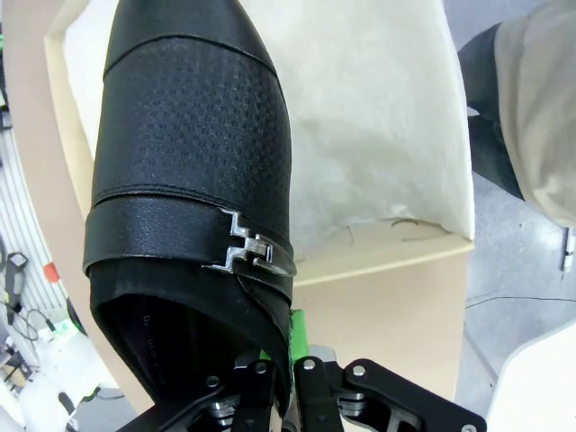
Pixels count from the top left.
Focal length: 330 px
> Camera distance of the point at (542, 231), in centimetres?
approximately 126.4 cm
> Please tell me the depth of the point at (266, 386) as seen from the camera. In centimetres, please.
approximately 9.0 cm
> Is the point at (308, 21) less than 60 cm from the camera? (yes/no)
yes
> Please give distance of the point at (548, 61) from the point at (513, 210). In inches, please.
approximately 48.4 in
